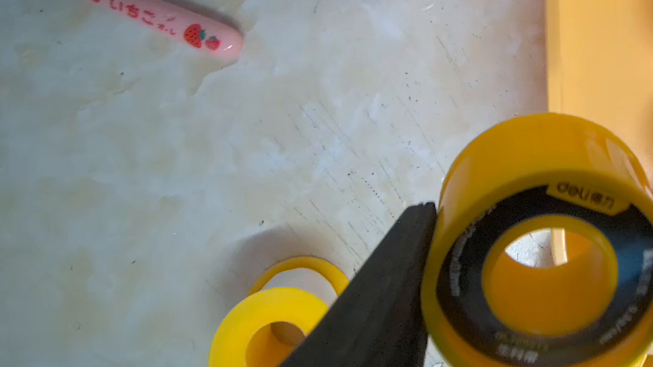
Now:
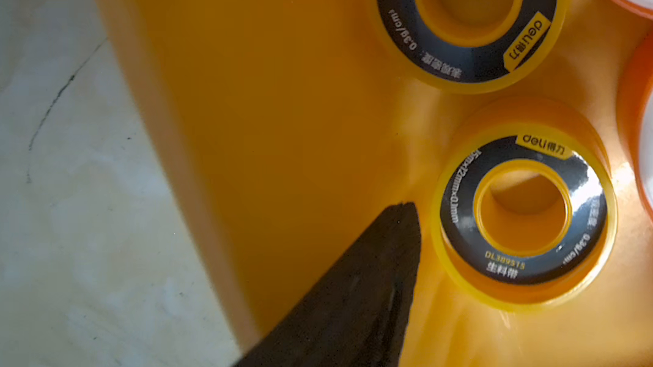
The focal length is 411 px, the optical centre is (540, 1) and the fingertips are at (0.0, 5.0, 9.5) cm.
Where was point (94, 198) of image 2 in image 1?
[350, 30]
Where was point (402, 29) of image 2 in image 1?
out of view
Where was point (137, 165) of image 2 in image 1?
[384, 15]
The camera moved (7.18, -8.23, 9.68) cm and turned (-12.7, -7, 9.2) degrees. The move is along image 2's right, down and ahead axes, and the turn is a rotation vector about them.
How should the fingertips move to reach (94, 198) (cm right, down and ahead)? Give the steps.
In image 1: (350, 30)
Lens distortion: small
Without the rotation = (350, 30) rotated by (12.7, 7, -9.2) degrees = (407, -36)
Shift in x = 407 - 94 = 313 px
Pixels from centre = 407 - 540 = -133 px
Depth = (focal length * move right - pixels from centre * move ahead) / shift = (411 * 7.18 - (-133) * 9.68) / 313 = (2950.98 - (-1287.44)) / 313 = 4238.42 / 313 = 13.5 cm
Right of the camera: about -14.7 cm
Down from the camera: about 6.1 cm
Offset = (right, down, depth) - fingertips = (-14.7, 6.1, 13.5) - (0.0, 5.0, 9.5) = (-14.7, 1.1, 4.0) cm
Would closing now pinch that exact spot? no
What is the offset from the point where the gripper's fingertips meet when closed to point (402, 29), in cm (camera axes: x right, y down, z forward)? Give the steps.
In image 1: out of view, so can't triangulate
Estimated depth: about 10.5 cm
Right of the camera = (x - centre x) * depth / focal length = (402 - 540) * 10.5 / 411 = -3.5 cm
Down from the camera = (y - centre y) * depth / focal length = (29 - 1) * 10.5 / 411 = 0.7 cm
Offset = (right, down, depth) - fingertips = (-3.5, 0.7, 10.5) - (0.0, 5.0, 9.5) = (-3.5, -4.3, 1.0) cm
Would closing now pinch that exact spot? no
